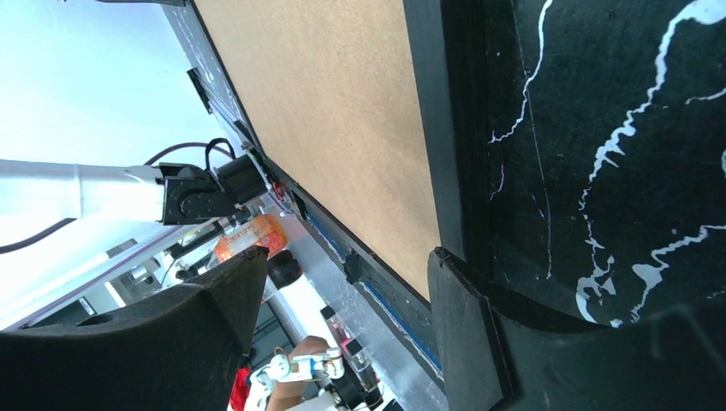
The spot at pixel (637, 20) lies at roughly 0.072 m from the camera.
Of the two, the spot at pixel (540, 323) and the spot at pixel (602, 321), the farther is the spot at pixel (602, 321).
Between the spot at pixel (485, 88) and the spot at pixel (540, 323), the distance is 0.073 m.
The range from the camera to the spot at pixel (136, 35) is 0.605 m.
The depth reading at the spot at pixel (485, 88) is 0.113 m.
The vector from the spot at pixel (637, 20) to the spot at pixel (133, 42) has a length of 0.732 m.
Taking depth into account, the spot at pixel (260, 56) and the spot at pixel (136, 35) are 0.498 m apart.
